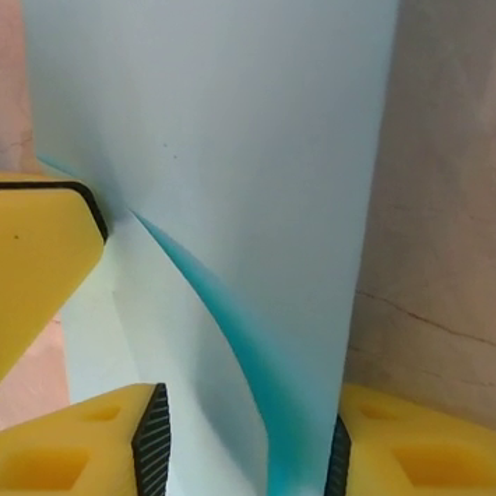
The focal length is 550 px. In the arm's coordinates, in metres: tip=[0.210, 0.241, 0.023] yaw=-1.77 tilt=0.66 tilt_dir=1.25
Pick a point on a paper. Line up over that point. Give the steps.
Paper: at (211, 6)
Where the gripper would land: (260, 390)
Error right in the image ~ -0.013 m
Error up in the image ~ 0.064 m
Image right, in the arm's axes = (cos(yaw), sin(yaw)) = (cos(-1.77), sin(-1.77)) = (-0.198, -0.980)
Image up, in the arm's axes = (-sin(yaw), cos(yaw)) = (0.980, -0.198)
Move = error right * image right + error up * image up = -0.013 * (-0.198, -0.980) + 0.064 * (0.980, -0.198) = (0.065, 0.000) m
Goal = tip + move = (0.210, 0.241) + (0.065, 0.000) = (0.275, 0.241) m
Length of the move = sqrt(0.065**2 + 0.000**2) = 0.065 m
Lined up before the move (within 0.02 m)? 0.065 >= 0.02, so no
